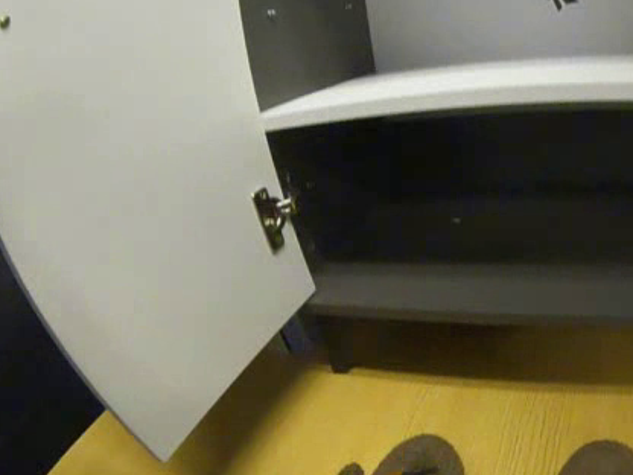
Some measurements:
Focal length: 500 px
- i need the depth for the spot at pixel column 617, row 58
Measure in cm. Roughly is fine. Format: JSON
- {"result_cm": 43}
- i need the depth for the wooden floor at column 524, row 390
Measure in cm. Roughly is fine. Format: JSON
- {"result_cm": 43}
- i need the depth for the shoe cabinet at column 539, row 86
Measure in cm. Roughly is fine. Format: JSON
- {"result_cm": 29}
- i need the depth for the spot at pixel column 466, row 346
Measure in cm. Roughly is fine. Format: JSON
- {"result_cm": 52}
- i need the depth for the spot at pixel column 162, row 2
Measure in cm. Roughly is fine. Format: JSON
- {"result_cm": 33}
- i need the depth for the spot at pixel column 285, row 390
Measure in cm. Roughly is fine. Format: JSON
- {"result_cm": 56}
